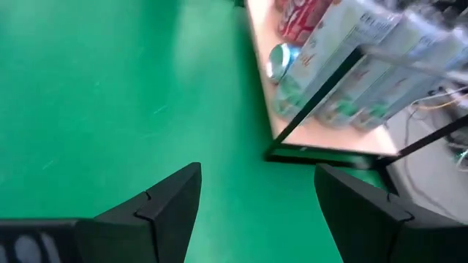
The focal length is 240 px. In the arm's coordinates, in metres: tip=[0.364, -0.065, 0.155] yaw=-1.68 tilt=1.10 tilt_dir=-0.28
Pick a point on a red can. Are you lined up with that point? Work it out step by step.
Red can: pixel (304, 11)
Spot straight below the gripper: (192, 255)
Gap right in the image ≈ 0.112 m
Gap up in the image ≈ 0.334 m
Image right, in the arm's axes = (cos(yaw), sin(yaw)) = (cos(-1.68), sin(-1.68)) = (-0.109, -0.994)
Image up, in the arm's axes = (-sin(yaw), cos(yaw)) = (0.994, -0.109)
Move = gap right · image right + gap up · image up = 0.112 · (-0.109, -0.994) + 0.334 · (0.994, -0.109) = (0.320, -0.148) m
Target = tip + move = (0.364, -0.065) + (0.320, -0.148) = (0.684, -0.213) m
Length of the move = √(0.320² + (-0.148)²) = 0.353 m
Lined up (within 0.02 m)? 0.353 ≥ 0.02, so no
